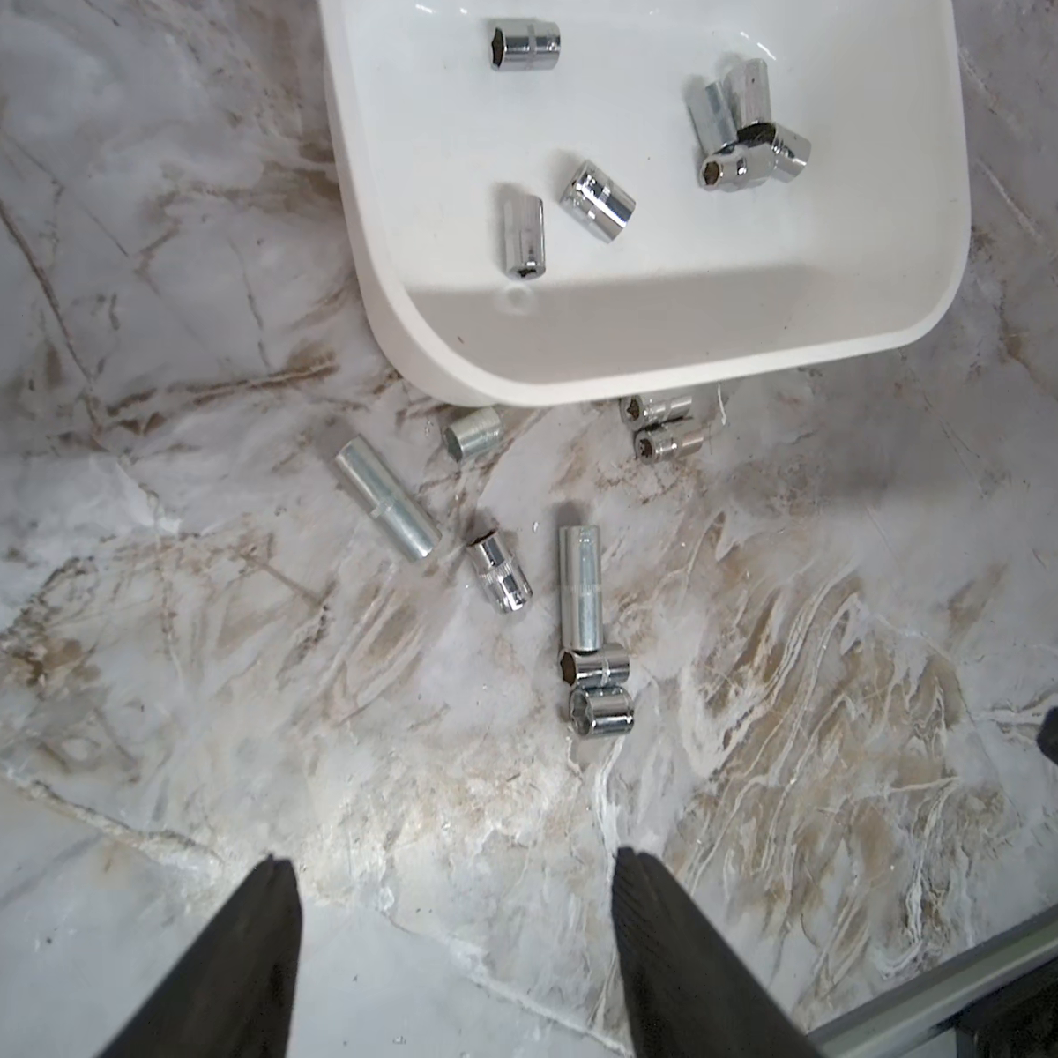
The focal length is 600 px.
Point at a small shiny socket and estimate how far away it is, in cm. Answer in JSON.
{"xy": [407, 523], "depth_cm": 21.6}
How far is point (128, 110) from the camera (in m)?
0.196
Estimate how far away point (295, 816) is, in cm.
22.0
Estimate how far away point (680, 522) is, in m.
0.271
